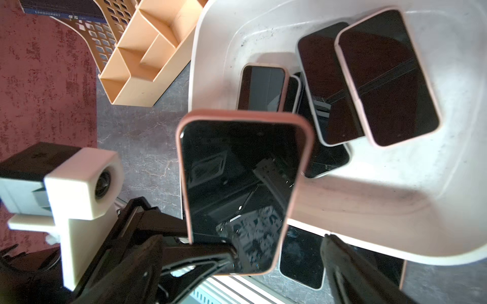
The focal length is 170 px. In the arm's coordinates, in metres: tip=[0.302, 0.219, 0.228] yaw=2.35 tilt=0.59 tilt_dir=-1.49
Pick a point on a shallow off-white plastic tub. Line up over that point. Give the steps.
Shallow off-white plastic tub: at (403, 204)
Where the gripper would land: (261, 221)
Error right in the picture ≈ 0.131 m
Error up in the picture ≈ -0.027 m (measured parallel to the ground, though from here the point appears above the landing spot)
Picture right, in the arm's axes = (cos(yaw), sin(yaw)) = (cos(2.35), sin(2.35)) = (-0.703, 0.711)
Picture up, in the arm's axes = (-sin(yaw), cos(yaw)) = (-0.711, -0.703)
Move = error right × picture right + error up × picture up = 0.131 × (-0.703, 0.711) + (-0.027) × (-0.711, -0.703) = (-0.073, 0.112) m
Target = tip + move = (0.302, 0.219) + (-0.073, 0.112) = (0.229, 0.331) m
Length of the move = √((-0.073)² + 0.112²) = 0.134 m
Lined up before moving (within 0.02 m)? 0.134 ≥ 0.02, so no
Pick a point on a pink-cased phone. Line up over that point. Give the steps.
Pink-cased phone: at (357, 102)
Where the gripper would land: (261, 221)
Error right in the picture ≈ 0.070 m
Error up in the picture ≈ 0.097 m
Picture right, in the arm's axes = (cos(yaw), sin(yaw)) = (cos(2.35), sin(2.35)) = (-0.703, 0.711)
Picture up, in the arm's axes = (-sin(yaw), cos(yaw)) = (-0.711, -0.703)
Move = error right × picture right + error up × picture up = 0.070 × (-0.703, 0.711) + 0.097 × (-0.711, -0.703) = (-0.118, -0.018) m
Target = tip + move = (0.302, 0.219) + (-0.118, -0.018) = (0.184, 0.201) m
Length of the move = √((-0.118)² + (-0.018)²) = 0.119 m
Lined up before moving (within 0.02 m)? 0.119 ≥ 0.02, so no
